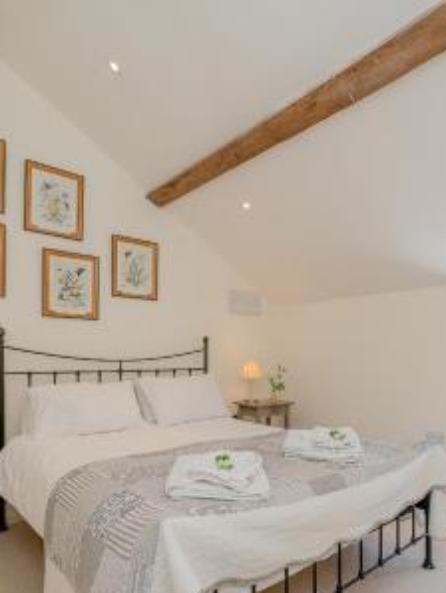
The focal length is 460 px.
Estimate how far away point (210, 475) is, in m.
1.752
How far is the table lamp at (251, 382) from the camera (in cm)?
441.4
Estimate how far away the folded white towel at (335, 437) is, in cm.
242.4
